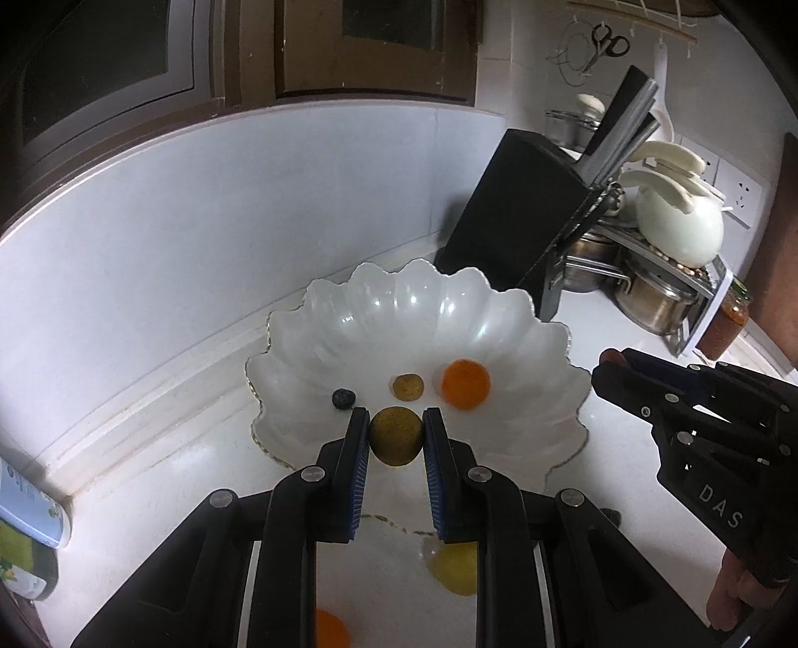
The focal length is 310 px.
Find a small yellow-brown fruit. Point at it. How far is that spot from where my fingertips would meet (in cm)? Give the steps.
Where the fingertips would meet: pixel (395, 418), depth ≈ 13.1 cm
Small yellow-brown fruit: pixel (408, 387), depth ≈ 26.8 cm
Forward = object depth - fingertip depth = 26.8 - 13.1 = 13.7 cm
Right of the fingertips ≈ 1.1 cm
Down from the fingertips ≈ 0.8 cm
Distance = √(forward² + right² + down²) = √(13.7² + 1.1² + 0.8²) = 13.8 cm
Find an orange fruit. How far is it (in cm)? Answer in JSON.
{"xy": [467, 384], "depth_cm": 25.8}
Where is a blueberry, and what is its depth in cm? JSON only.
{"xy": [343, 399], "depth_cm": 26.5}
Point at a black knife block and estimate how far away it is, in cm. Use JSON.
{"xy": [504, 210], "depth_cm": 29.6}
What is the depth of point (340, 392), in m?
0.269
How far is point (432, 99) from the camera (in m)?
0.358
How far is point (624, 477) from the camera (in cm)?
21.5
